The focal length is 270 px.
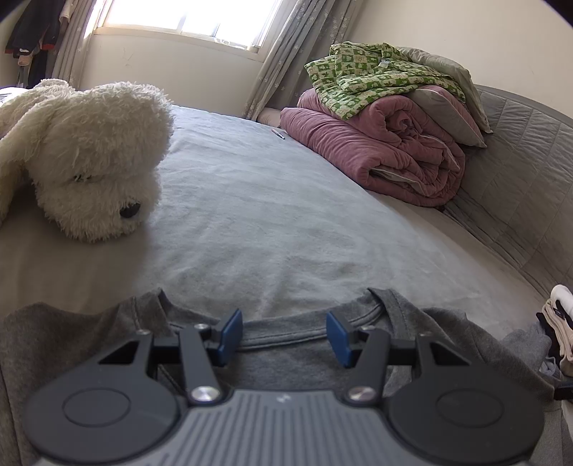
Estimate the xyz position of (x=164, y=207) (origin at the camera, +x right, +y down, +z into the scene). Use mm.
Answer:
(-117, -45, 246)

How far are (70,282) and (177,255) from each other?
8.6 centimetres

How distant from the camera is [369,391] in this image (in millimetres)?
61

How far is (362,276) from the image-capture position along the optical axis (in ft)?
0.878

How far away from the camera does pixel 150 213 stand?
0.230 metres

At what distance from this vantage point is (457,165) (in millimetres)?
774

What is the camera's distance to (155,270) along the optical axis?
0.174 meters

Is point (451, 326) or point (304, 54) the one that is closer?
point (451, 326)

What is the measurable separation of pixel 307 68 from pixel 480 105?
0.686m

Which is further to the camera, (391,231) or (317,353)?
(391,231)

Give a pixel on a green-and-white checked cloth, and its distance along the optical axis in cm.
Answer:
[369, 79], 66.7 cm

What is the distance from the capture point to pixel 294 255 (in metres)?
0.253

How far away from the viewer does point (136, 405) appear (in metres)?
0.051

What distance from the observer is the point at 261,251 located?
239 millimetres

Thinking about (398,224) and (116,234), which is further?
(398,224)

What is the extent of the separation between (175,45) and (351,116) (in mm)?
1748

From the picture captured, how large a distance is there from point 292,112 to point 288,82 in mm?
1170

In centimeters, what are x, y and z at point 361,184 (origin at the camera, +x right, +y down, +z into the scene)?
(20.9, -18.1, 68.1)
